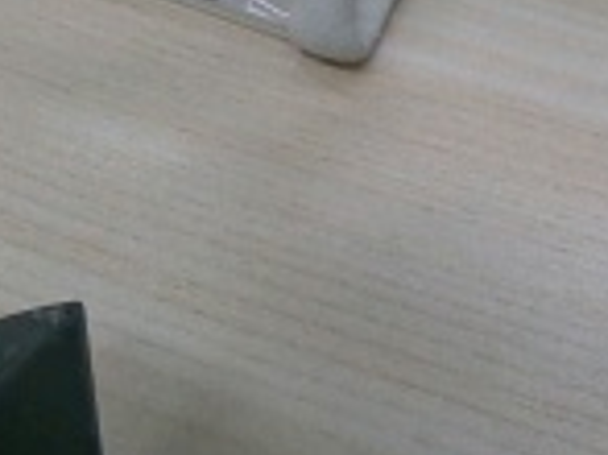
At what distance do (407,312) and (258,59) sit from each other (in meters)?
0.05

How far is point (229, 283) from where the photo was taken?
0.374 feet

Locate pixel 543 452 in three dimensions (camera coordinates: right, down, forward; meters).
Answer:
(0.027, 0.025, 0.097)

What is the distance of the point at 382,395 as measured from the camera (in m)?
0.10

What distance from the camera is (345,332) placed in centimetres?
10.8

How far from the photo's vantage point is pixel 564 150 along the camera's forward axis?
0.383 feet

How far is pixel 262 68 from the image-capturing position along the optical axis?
0.13 m

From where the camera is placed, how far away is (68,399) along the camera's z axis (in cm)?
7.9

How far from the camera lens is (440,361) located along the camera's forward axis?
0.342ft

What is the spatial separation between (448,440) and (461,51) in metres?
0.06

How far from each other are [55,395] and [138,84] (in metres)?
0.07

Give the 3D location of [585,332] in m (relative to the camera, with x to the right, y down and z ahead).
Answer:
(0.034, 0.013, 0.103)

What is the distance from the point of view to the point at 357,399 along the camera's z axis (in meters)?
0.10

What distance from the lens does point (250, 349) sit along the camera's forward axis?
4.29 inches

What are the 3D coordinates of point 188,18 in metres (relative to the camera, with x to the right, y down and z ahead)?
(-0.016, -0.031, 0.138)

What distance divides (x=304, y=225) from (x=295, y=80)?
24 mm

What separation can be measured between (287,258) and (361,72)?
3.1cm
